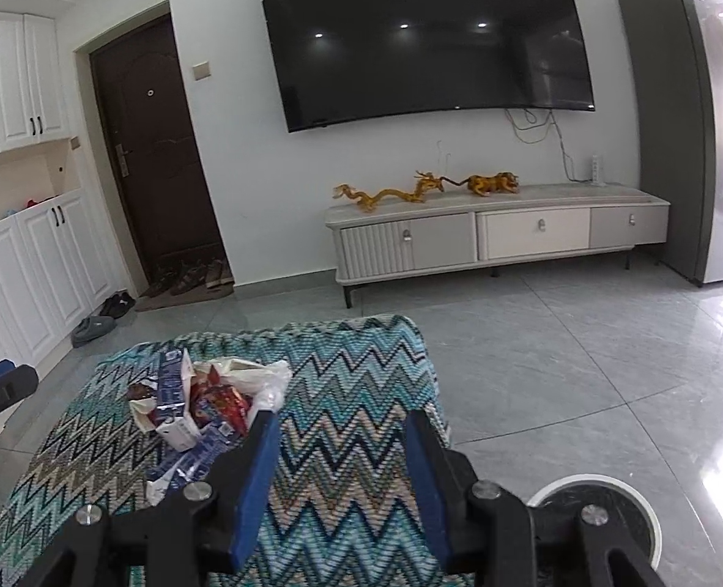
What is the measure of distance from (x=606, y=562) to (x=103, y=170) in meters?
2.98

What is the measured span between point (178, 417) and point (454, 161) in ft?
5.53

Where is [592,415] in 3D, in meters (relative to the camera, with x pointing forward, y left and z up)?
(0.891, -0.670, -0.334)

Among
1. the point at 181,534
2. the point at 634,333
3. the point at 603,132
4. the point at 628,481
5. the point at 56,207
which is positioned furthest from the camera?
the point at 56,207

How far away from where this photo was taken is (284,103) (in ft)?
5.00

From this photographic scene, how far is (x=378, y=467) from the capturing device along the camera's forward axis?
34.6 cm

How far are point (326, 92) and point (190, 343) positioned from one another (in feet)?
4.41

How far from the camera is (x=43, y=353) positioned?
157.4cm

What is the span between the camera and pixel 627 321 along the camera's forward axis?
1.25 metres

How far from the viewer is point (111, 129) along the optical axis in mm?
2132

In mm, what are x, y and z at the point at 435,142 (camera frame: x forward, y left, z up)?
(1668, -354, 722)

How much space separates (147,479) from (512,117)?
1.96 metres

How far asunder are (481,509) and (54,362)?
2.47m

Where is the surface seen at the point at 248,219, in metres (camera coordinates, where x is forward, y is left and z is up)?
(1.835, 0.570, 0.385)

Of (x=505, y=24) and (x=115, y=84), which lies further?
(x=115, y=84)

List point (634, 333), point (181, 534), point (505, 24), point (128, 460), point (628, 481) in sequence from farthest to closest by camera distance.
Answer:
point (505, 24)
point (634, 333)
point (628, 481)
point (128, 460)
point (181, 534)

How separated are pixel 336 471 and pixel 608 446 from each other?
0.84 meters

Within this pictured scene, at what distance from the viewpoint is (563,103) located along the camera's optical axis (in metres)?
1.52

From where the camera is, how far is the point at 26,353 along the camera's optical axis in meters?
1.44

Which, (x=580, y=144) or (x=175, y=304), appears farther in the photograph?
(x=175, y=304)

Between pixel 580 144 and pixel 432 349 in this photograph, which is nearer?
pixel 432 349

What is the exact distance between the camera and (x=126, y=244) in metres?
2.39

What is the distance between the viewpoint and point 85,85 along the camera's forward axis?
185.3 cm
